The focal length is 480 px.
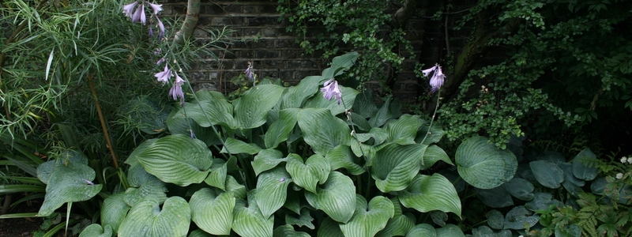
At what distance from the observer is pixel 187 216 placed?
2213mm

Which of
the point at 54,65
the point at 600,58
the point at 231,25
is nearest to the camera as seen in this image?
the point at 54,65

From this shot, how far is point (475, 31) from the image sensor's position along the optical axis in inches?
124

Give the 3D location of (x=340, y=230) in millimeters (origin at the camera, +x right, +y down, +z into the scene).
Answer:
(120, 540, 2312)

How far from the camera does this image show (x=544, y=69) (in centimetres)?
326

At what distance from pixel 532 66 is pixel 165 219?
2.12 m

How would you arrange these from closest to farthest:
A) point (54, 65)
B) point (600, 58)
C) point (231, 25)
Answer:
point (54, 65) < point (600, 58) < point (231, 25)

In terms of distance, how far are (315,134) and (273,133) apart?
24 cm

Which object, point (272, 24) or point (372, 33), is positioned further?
point (272, 24)

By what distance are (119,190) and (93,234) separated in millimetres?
352

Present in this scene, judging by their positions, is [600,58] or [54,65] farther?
[600,58]

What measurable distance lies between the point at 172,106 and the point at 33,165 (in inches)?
31.7

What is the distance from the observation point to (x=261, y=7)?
3506mm

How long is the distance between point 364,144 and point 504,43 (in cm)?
107

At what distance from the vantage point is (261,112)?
2715 millimetres

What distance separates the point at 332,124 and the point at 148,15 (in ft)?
3.77

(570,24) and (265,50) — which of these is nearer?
(570,24)

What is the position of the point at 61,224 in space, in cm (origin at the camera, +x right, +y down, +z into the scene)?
(-135, 56, 253)

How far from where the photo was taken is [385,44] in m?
2.96

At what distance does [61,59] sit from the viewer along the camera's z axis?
216cm

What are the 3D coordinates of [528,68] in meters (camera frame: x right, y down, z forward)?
(1.24, -0.29, 2.78)

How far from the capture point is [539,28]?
2.97 metres

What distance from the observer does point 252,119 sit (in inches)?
108
